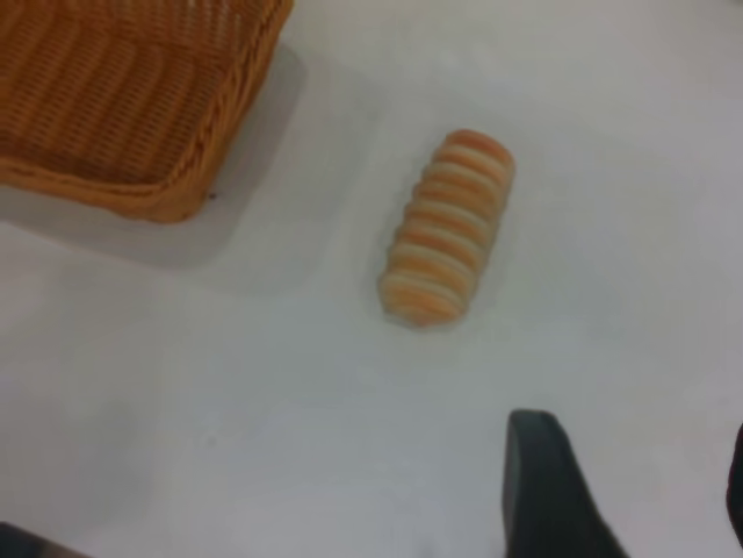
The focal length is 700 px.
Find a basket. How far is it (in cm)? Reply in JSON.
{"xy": [128, 95], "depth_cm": 51.1}
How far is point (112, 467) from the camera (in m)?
0.43
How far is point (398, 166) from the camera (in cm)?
51.6
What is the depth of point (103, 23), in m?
0.53
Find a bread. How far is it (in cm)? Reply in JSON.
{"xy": [437, 258], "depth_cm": 44.7}
